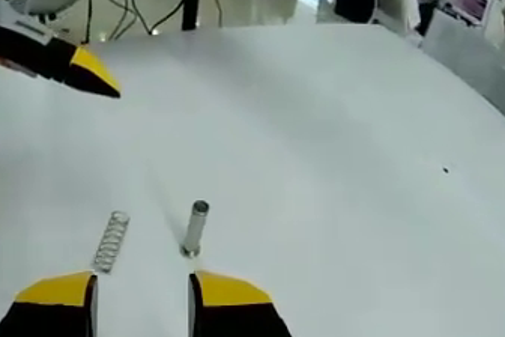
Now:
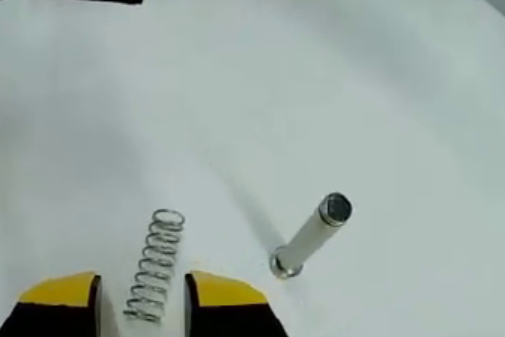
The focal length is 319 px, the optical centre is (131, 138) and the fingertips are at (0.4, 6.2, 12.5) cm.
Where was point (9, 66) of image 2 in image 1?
[22, 120]
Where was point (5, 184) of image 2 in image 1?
[19, 203]
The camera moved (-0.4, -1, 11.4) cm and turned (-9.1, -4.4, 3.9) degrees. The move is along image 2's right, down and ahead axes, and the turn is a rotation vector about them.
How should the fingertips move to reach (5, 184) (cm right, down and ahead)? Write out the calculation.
Match in image 1: (19, 203)
Lens distortion: small
Without the rotation = (19, 203) rotated by (9.1, 4.4, -3.9) degrees = (51, 157)
Shift in x = 51 - 5 = 46 px
Pixels from centre = 51 - 131 = -80 px
Depth = (focal length · move right - pixels from centre · move ahead) / shift = (319 · (-0.4) - (-80) · 11.4) / 46 = (-127.6 - (-912)) / 46 = 784.4 / 46 = 17.1 cm
Right of the camera ≈ -7.2 cm
Down from the camera ≈ 2.6 cm
From the fingertips = (right, down, depth) - fingertips = (-7.2, 2.6, 17.1) - (0.4, 6.2, 12.5) = (-7.6, -3.6, 4.6) cm
Is that point where the fingertips would close? no
